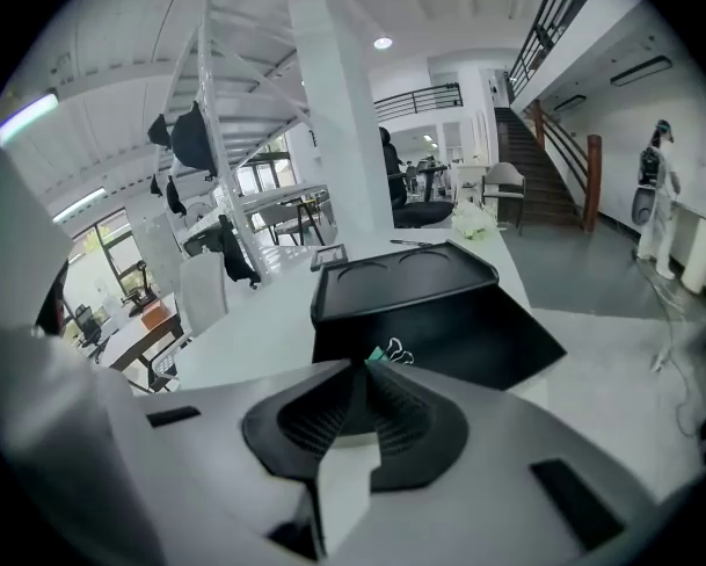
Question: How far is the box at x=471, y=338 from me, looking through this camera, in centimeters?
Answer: 19.9 cm, roughly.

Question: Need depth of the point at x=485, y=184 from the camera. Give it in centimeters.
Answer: About 154.8 cm from the camera.

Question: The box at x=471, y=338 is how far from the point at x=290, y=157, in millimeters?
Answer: I'd say 7604 mm.

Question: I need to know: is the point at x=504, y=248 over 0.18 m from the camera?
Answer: Yes.

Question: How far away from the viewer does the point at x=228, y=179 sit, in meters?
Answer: Looks like 0.421 m.

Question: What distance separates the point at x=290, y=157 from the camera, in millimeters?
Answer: Roughly 5503 mm from the viewpoint.

